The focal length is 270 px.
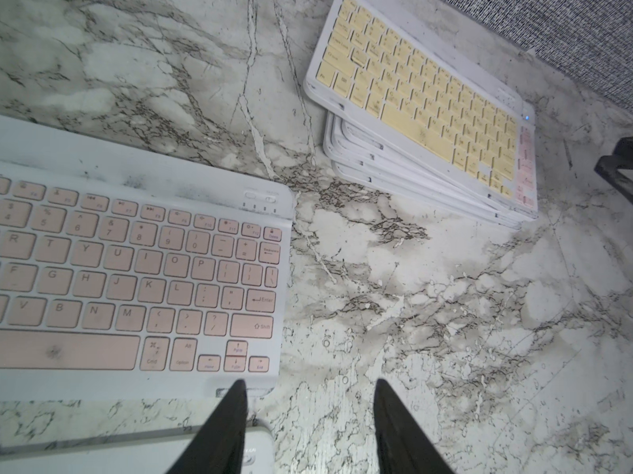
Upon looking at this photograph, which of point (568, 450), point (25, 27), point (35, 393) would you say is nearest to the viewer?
point (35, 393)

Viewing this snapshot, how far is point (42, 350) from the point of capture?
0.139 m

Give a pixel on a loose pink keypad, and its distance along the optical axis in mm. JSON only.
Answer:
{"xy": [82, 267], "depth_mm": 154}

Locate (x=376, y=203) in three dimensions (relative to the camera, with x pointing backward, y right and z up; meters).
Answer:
(-0.251, 0.056, 0.029)

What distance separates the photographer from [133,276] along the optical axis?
16.3 centimetres

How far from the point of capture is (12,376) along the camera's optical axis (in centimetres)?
13.3

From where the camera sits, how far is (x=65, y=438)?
137mm

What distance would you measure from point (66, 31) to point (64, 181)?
104 millimetres

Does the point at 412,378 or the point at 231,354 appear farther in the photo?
the point at 412,378

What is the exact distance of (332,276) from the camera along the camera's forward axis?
21.9cm

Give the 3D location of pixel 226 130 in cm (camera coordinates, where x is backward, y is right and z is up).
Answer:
(-21.0, -7.1, 7.9)

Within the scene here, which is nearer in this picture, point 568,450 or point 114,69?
point 114,69

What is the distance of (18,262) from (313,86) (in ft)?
0.725

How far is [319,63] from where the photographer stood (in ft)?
0.713

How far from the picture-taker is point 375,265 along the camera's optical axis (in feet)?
0.776

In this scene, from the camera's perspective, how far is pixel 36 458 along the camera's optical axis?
0.128 meters

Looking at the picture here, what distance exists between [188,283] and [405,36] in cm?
28.8
